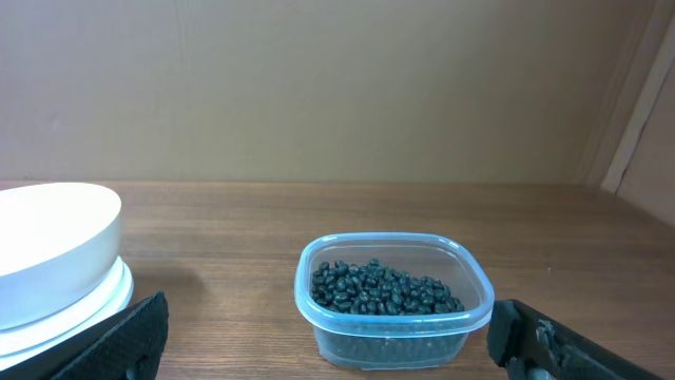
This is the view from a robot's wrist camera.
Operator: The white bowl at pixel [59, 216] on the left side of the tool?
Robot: yep
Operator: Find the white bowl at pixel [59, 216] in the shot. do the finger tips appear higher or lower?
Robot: lower
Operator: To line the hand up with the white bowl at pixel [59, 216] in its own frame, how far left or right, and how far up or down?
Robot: left 296 millimetres, down 106 millimetres
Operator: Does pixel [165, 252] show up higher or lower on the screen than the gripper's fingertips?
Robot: higher
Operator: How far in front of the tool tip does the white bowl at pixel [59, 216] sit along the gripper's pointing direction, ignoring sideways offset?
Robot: 244 millimetres
